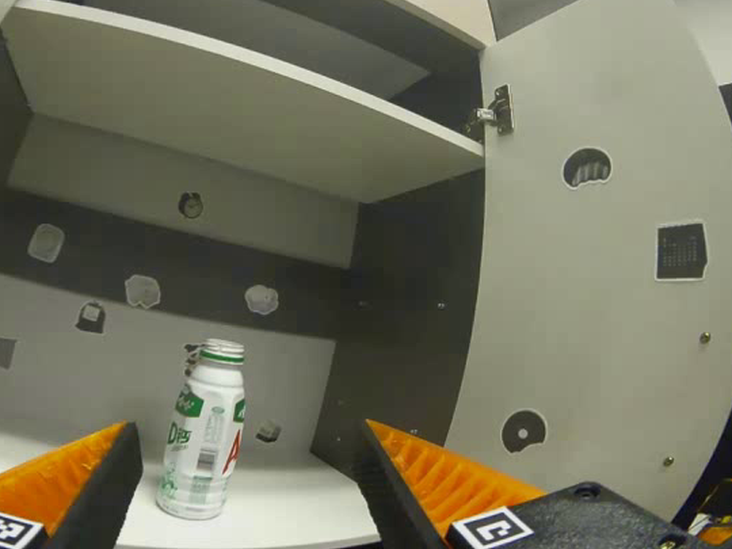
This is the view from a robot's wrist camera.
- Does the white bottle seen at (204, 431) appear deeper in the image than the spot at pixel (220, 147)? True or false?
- False
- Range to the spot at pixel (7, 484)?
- 7 cm
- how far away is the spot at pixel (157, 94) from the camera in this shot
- 35 cm
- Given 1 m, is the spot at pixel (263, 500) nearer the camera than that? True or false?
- True
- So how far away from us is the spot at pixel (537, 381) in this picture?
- 34 cm
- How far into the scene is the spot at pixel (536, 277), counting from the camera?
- 36 cm
